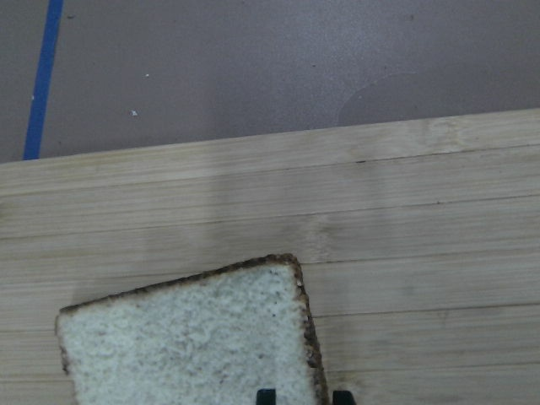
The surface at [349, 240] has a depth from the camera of 7.0 inches.
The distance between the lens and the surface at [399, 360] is 6.4 inches.
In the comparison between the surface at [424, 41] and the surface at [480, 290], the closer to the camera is the surface at [480, 290].
